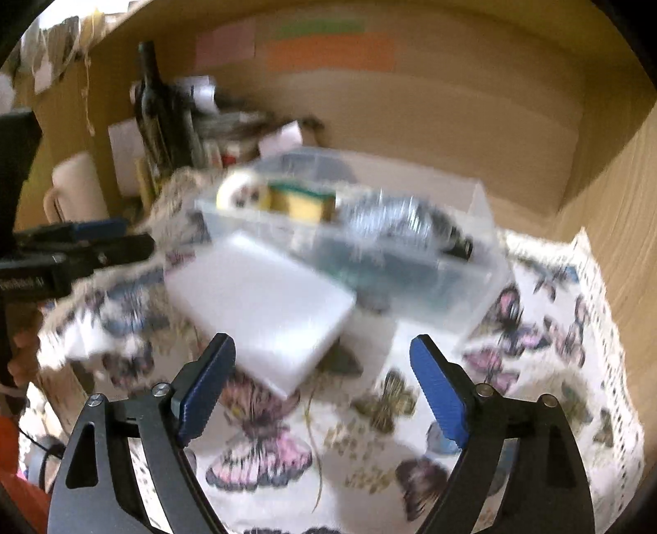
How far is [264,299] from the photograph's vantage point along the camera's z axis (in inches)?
6.19

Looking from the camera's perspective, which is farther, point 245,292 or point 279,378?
point 245,292

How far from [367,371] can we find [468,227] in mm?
205

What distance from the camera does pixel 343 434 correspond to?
13.5 cm

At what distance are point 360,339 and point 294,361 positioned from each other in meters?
0.073

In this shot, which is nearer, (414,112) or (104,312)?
(104,312)

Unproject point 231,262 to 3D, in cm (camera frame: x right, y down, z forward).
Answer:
(-7.1, -0.3, 17.7)

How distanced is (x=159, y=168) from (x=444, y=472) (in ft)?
1.509

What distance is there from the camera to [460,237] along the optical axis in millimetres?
205

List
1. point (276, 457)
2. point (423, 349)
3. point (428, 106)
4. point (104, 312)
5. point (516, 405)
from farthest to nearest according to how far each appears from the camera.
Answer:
point (428, 106)
point (104, 312)
point (276, 457)
point (423, 349)
point (516, 405)

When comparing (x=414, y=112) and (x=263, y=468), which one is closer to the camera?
(x=263, y=468)

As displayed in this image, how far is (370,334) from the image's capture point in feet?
0.640

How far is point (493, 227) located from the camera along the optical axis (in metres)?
0.175

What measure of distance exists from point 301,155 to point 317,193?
118 millimetres

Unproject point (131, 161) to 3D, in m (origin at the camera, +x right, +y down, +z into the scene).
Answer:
(-0.361, -0.197, 0.333)

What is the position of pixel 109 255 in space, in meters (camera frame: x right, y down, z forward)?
(-0.125, -0.008, 0.106)

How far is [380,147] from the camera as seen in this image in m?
0.373

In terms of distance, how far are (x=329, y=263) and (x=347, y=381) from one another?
89 millimetres

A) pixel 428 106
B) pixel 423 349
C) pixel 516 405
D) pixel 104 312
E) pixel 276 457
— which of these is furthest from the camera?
pixel 428 106

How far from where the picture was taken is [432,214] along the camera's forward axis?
188mm

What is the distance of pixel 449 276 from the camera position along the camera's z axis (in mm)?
152

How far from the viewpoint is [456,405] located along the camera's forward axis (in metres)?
0.065

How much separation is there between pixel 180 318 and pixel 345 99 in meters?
0.377
